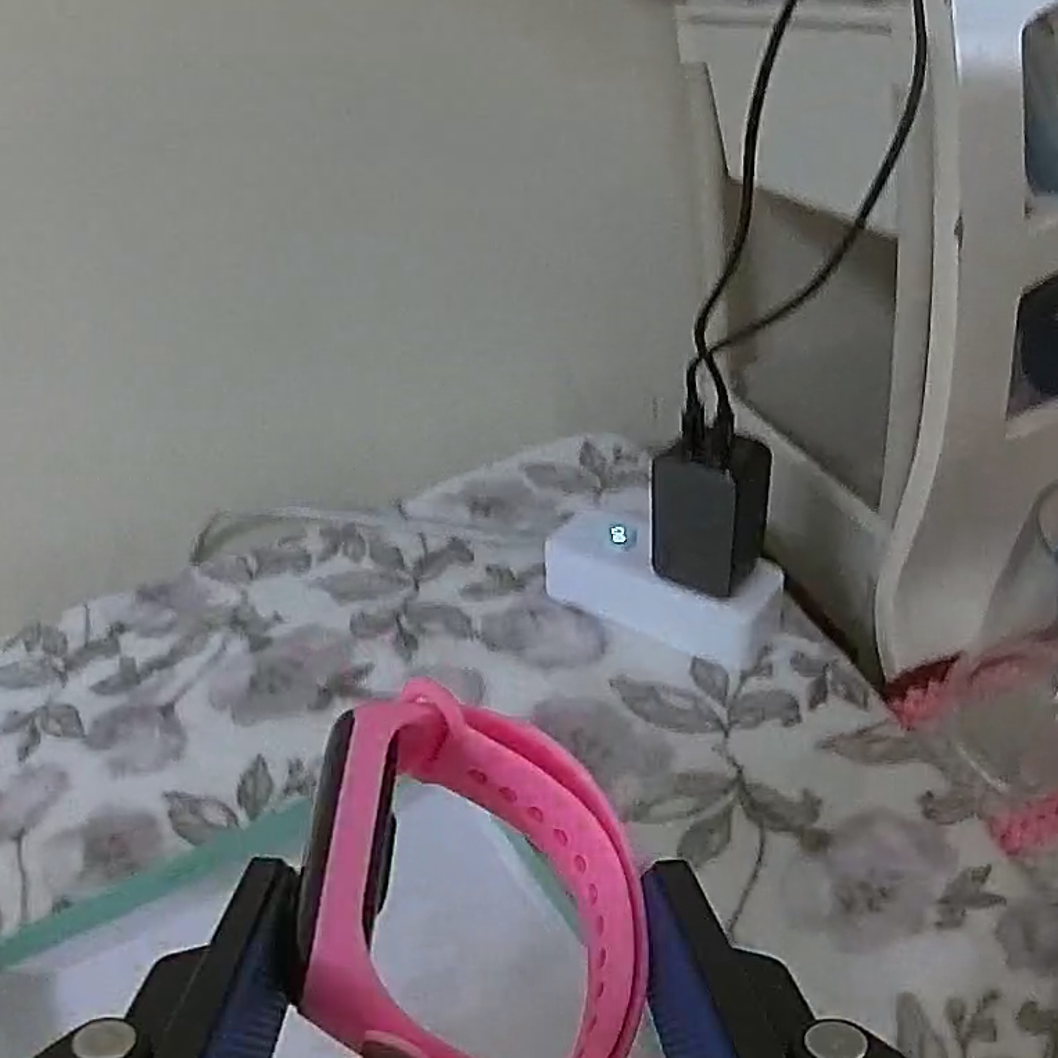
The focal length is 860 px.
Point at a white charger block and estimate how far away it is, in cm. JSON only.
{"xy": [594, 556], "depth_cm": 40.3}
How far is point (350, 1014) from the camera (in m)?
0.099
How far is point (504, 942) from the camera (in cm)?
29.2
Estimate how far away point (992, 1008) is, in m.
0.234
